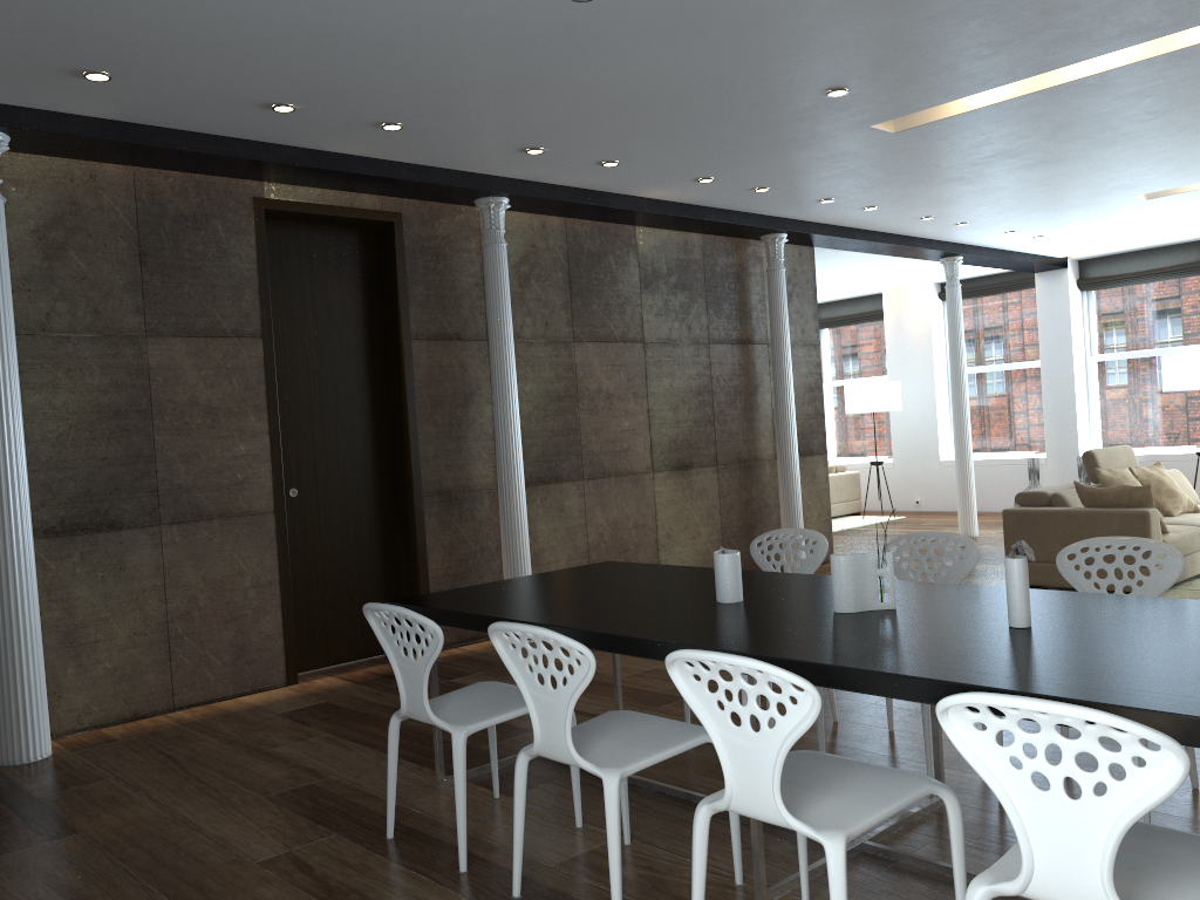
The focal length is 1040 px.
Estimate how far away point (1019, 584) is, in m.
2.796
